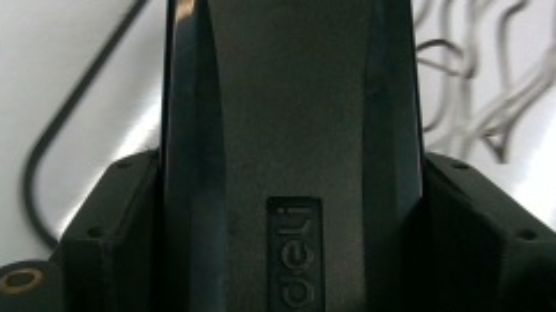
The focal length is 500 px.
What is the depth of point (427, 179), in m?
0.08
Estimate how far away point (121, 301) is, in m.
0.07
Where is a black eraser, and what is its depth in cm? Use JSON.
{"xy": [291, 202], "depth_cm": 7.8}
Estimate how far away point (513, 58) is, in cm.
12.4
